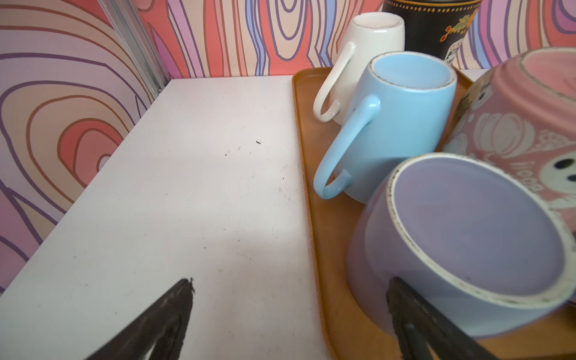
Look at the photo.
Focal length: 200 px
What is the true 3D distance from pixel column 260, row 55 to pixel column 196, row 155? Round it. approximately 24 centimeters
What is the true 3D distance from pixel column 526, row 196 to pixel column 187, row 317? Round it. approximately 17 centimeters
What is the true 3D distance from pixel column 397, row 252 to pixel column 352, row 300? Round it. approximately 8 centimeters
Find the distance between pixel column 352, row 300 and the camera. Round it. approximately 15 centimeters
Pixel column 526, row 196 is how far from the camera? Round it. approximately 10 centimeters
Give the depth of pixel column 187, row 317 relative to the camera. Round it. approximately 9 centimeters
